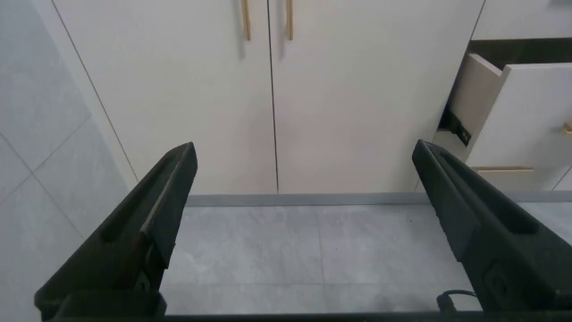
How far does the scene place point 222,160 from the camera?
831 mm

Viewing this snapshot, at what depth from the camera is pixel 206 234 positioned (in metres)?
0.984

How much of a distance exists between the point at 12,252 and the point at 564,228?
1.432 metres

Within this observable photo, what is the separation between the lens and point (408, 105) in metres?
0.699

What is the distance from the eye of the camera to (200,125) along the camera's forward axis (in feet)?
2.456

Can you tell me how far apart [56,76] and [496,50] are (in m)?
0.946

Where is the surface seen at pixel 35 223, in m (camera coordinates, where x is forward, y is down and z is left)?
(0.589, 0.121, 0.513)

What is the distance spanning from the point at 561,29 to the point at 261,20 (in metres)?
0.603

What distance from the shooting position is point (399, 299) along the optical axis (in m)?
0.792

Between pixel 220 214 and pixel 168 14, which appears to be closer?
pixel 168 14

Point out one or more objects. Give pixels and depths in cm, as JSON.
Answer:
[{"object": "grey floor", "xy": [295, 250], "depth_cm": 91.8}]

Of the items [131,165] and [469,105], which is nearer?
[469,105]

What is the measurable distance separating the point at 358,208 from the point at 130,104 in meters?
0.770

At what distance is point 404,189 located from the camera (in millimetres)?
898

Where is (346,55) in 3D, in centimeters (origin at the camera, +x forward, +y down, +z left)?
(61.7, -23.0, -12.9)

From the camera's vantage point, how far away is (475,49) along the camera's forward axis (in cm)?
62.0

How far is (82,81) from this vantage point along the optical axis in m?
0.673

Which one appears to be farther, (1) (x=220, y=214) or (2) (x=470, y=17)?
(1) (x=220, y=214)
